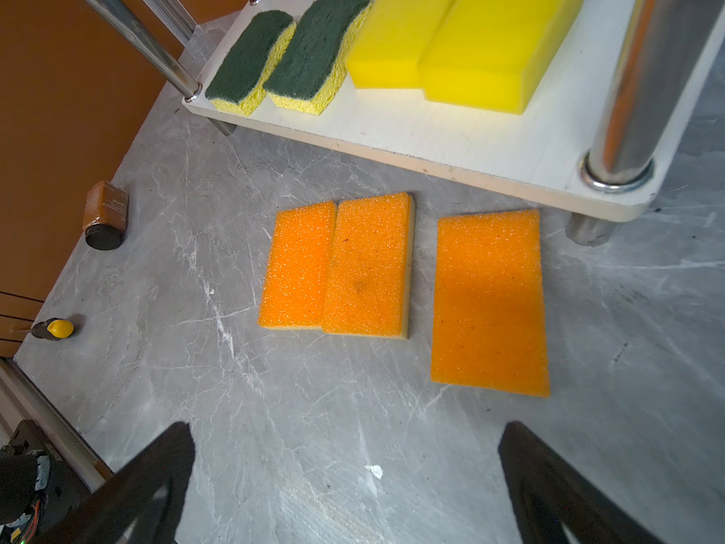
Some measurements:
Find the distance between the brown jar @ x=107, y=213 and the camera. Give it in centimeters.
45.4 cm

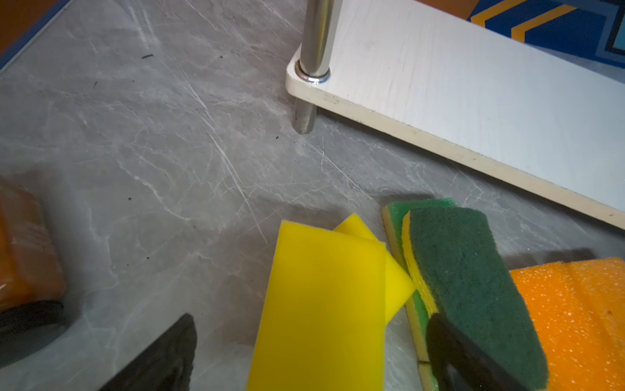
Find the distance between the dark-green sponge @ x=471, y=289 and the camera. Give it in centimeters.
16.4 cm

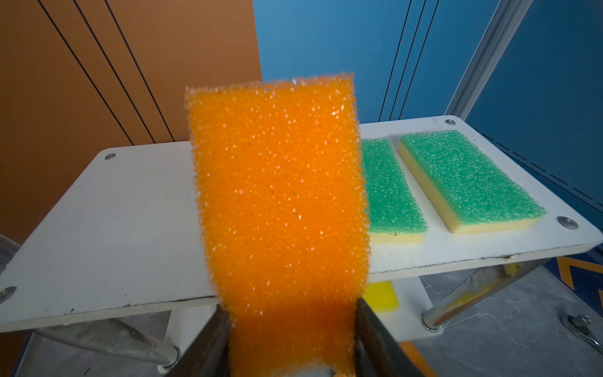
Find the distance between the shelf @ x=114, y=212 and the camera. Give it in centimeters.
21.2 cm

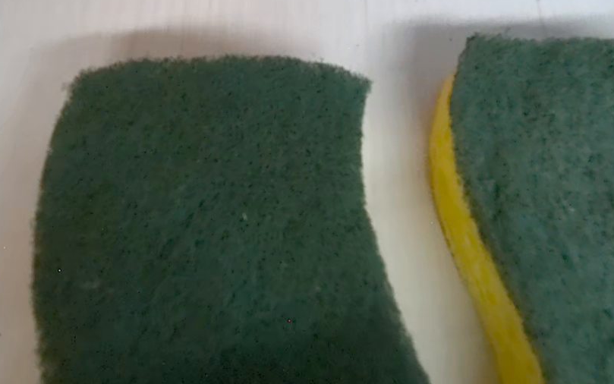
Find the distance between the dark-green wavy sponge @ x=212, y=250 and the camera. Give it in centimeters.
9.7 cm

